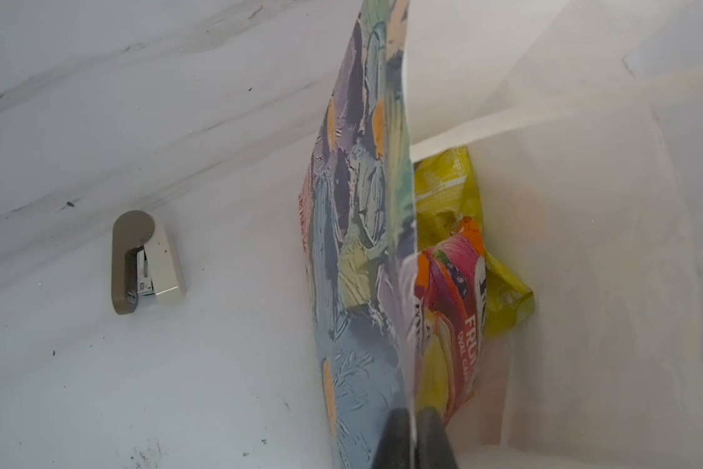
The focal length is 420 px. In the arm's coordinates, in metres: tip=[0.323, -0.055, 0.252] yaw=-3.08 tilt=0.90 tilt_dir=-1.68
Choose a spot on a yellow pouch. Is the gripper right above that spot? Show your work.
Yellow pouch: at (447, 188)
Spot straight below the gripper: (343, 408)
Gap right in the image ≈ 0.061 m
Gap up in the image ≈ 0.135 m
Image right, in the arm's axes = (cos(yaw), sin(yaw)) = (cos(-3.08), sin(-3.08)) = (-0.998, -0.062)
Image up, in the arm's axes = (-sin(yaw), cos(yaw)) = (0.062, -0.998)
Move = gap right · image right + gap up · image up = 0.061 · (-0.998, -0.062) + 0.135 · (0.062, -0.998) = (-0.053, -0.139) m
Target = tip + move = (0.323, -0.055) + (-0.053, -0.139) = (0.270, -0.194) m
Length of the move = √((-0.053)² + (-0.139)²) = 0.149 m
Lined up (within 0.02 m)? 0.149 ≥ 0.02, so no
